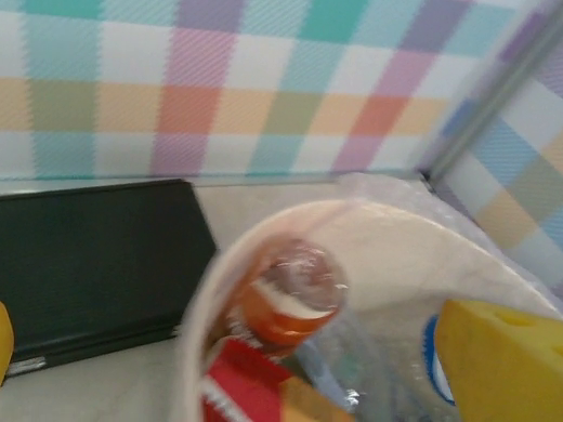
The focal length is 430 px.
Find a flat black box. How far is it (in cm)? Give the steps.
Pixel: (74, 260)
Edges: (76, 189), (93, 357)
Size in pixels = √((93 - 76)² + (357 - 189)²) = 169 px
Actual size ≈ 20.4 cm
Distance from the camera = focal length · actual size / size in pixels = 430 · 20.4 / 169 = 51.9 cm
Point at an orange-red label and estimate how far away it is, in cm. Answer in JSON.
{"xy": [275, 318], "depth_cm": 26.5}
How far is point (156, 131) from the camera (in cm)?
64.8
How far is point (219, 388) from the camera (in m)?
0.245
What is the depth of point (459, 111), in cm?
80.1
